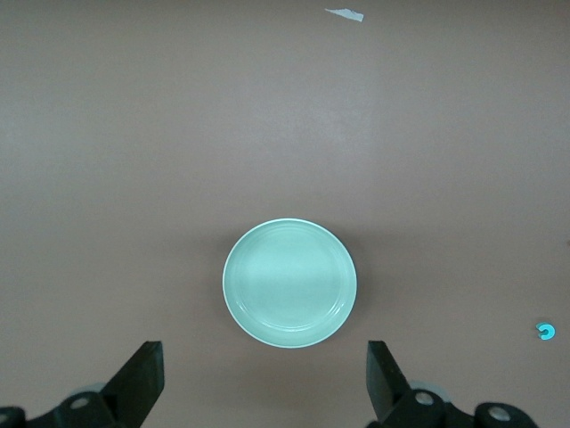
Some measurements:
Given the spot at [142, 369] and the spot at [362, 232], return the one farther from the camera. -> The spot at [362, 232].
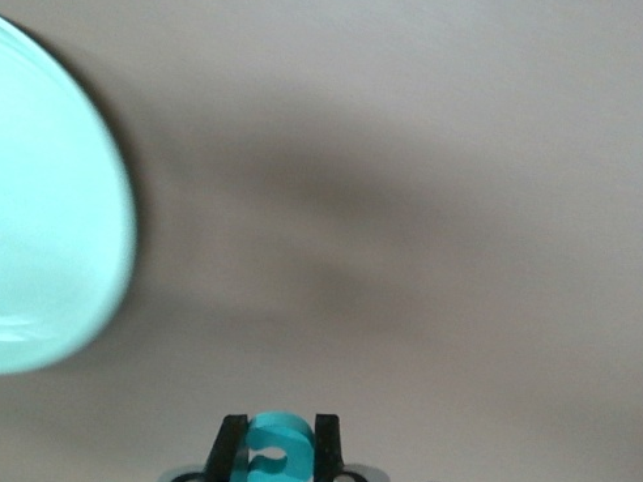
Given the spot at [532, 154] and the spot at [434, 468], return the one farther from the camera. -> The spot at [434, 468].
